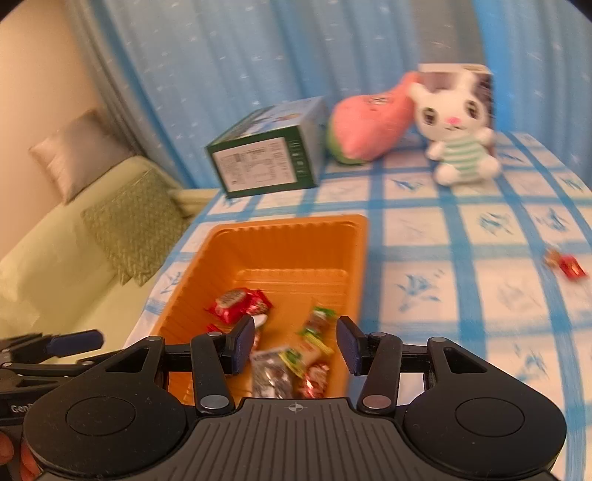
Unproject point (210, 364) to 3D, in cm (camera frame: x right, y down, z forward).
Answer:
(-2.4, 3.1, 7.4)

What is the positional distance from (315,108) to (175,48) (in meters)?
0.746

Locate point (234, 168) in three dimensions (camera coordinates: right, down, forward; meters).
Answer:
(-0.119, -0.174, 0.524)

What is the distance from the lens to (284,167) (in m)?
0.494

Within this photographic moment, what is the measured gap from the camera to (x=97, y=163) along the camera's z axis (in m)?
1.026

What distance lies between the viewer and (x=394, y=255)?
33.6 cm

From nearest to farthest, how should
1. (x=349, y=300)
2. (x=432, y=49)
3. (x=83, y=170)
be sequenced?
(x=349, y=300), (x=432, y=49), (x=83, y=170)

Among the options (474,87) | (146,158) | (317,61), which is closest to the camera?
(474,87)

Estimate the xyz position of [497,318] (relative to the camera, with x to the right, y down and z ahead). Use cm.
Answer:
(21.3, 6.5, 22.9)

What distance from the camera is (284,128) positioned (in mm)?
442

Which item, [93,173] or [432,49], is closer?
[432,49]

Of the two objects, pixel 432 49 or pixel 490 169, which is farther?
pixel 432 49

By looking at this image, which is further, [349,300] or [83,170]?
[83,170]

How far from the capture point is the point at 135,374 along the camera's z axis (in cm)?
6.2

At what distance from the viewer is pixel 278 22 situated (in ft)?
1.925

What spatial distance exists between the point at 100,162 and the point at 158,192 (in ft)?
1.226

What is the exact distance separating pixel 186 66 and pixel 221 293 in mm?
968

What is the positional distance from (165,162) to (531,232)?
1.458 metres

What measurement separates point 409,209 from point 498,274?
17.1cm

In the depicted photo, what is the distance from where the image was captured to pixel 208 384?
64 mm

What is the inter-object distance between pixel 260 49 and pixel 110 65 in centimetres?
86.2

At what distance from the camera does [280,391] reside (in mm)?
230

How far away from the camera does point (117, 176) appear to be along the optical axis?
1.071 meters
